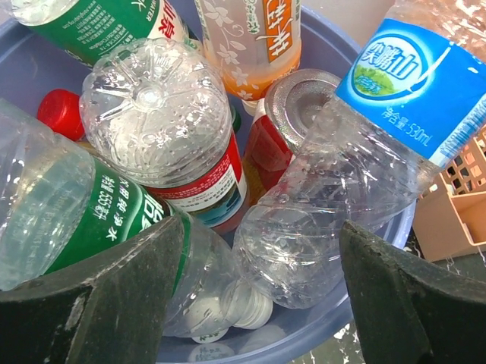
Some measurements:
Ignoring the half of the frame that the part of the blue bin at (21, 67) is in, which half remains to look at, right or left?
Answer:
right
A crop window starts centred on the image; to move it farther from the blue bin at (21, 67), should it slide left or right?
Answer:
right
